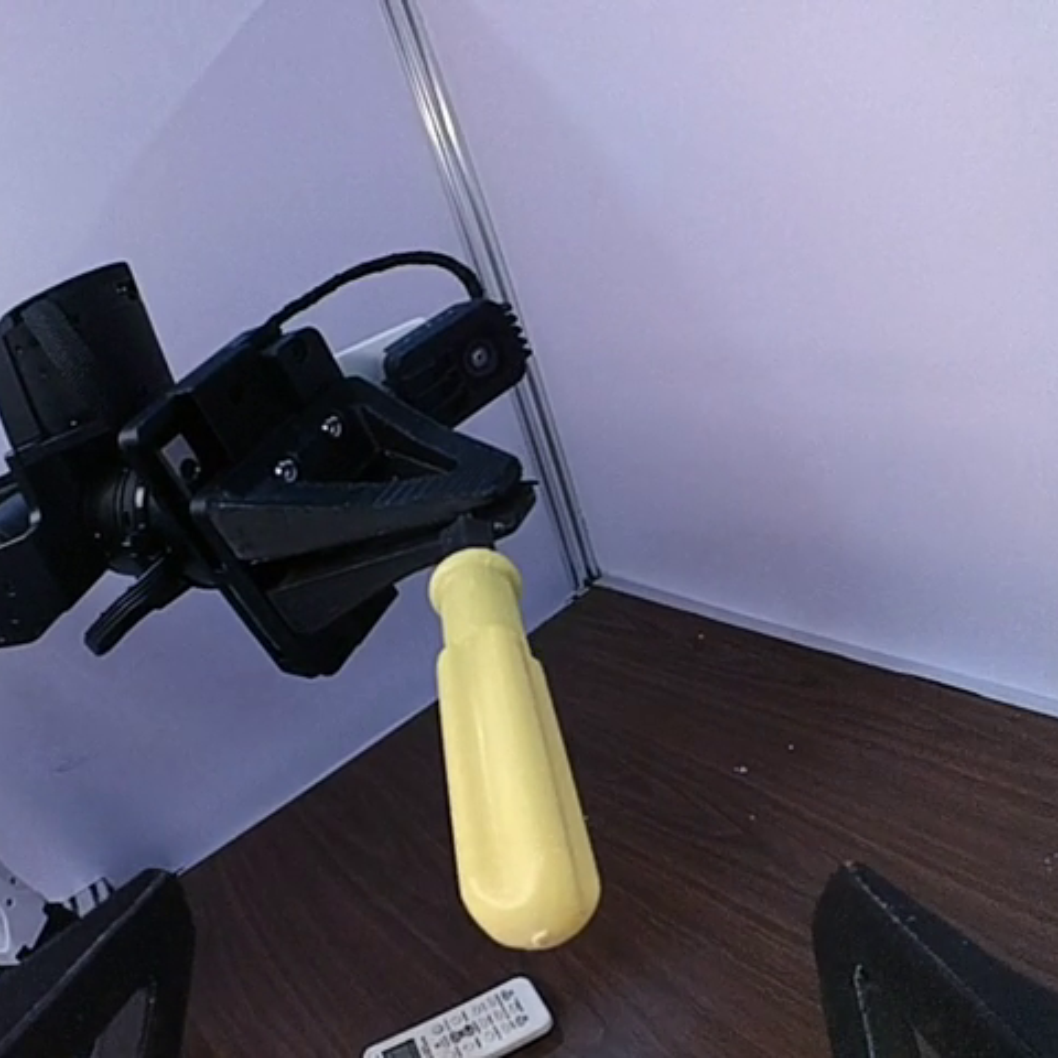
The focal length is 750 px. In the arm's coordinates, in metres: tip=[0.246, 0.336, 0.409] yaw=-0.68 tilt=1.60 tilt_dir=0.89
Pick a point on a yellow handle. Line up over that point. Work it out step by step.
Yellow handle: pixel (530, 882)
Where the gripper would land: (505, 924)
Error right in the picture ≈ 0.007 m
Error up in the picture ≈ -0.002 m
Picture right, in the arm's axes = (cos(yaw), sin(yaw)) = (cos(-0.68), sin(-0.68)) = (0.778, -0.629)
Picture up, in the arm's axes = (-sin(yaw), cos(yaw)) = (0.629, 0.778)
Move = error right × picture right + error up × picture up = 0.007 × (0.778, -0.629) + (-0.002) × (0.629, 0.778) = (0.004, -0.006) m
Target = tip + move = (0.246, 0.336) + (0.004, -0.006) = (0.250, 0.330) m
Length of the move = √(0.004² + (-0.006)²) = 0.007 m
Lined up before moving (within 0.02 m)? 0.007 < 0.02, so yes
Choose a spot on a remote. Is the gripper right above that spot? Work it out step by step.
Remote: pixel (510, 1015)
Where the gripper would land: (505, 924)
Error right in the picture ≈ -0.108 m
Error up in the picture ≈ 0.213 m, ignoring height (the point only appears below the landing spot because of the viewpoint)
Picture right, in the arm's axes = (cos(yaw), sin(yaw)) = (cos(-0.68), sin(-0.68)) = (0.778, -0.629)
Picture up, in the arm's axes = (-sin(yaw), cos(yaw)) = (0.629, 0.778)
Move = error right × picture right + error up × picture up = -0.108 × (0.778, -0.629) + 0.213 × (0.629, 0.778) = (0.050, 0.234) m
Target = tip + move = (0.246, 0.336) + (0.050, 0.234) = (0.296, 0.570) m
Length of the move = √(0.050² + 0.234²) = 0.239 m
Lined up (within 0.02 m)? 0.239 ≥ 0.02, so no
